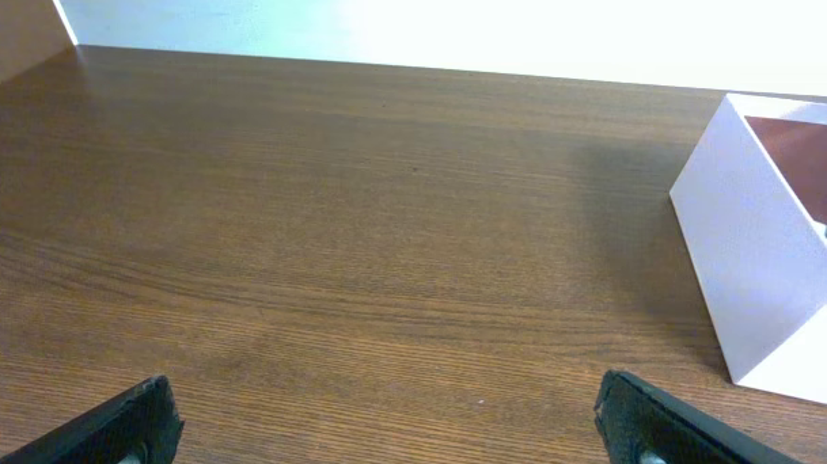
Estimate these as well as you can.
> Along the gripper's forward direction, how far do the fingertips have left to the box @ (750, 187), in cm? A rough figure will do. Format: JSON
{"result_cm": 19}
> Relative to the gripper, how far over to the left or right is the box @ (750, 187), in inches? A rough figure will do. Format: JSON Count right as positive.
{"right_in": 9}
